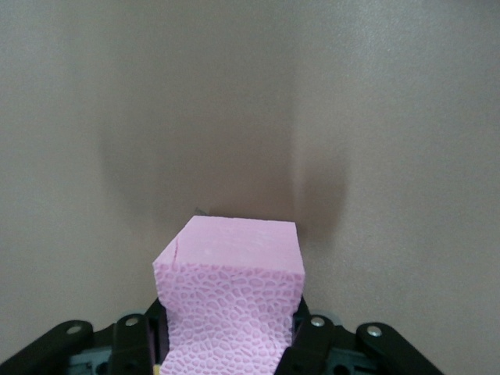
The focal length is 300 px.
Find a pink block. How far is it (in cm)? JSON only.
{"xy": [230, 273], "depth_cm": 11.8}
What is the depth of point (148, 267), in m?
0.197
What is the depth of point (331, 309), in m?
0.182
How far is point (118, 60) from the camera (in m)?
0.179
